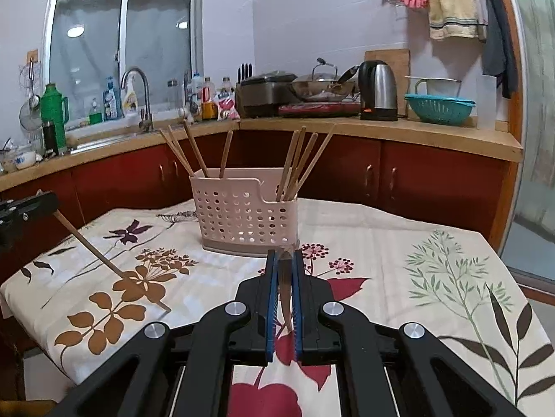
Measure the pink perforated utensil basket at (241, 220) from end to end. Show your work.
Physical size ≈ 15.9 cm
Opposite edges: (243, 169), (244, 256)
Size in the image = √((244 - 243)² + (256 - 169)²) = 87 px
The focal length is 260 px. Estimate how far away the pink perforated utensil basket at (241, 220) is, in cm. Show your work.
Distance from the camera = focal length × physical size / size in the image = 260 × 15.9 / 87 = 47.5 cm
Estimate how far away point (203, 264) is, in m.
0.43
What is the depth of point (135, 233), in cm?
54.4
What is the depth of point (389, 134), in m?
0.68
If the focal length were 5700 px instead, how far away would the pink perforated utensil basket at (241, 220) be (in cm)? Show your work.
Distance from the camera = focal length × physical size / size in the image = 5700 × 15.9 / 87 = 1041.7 cm
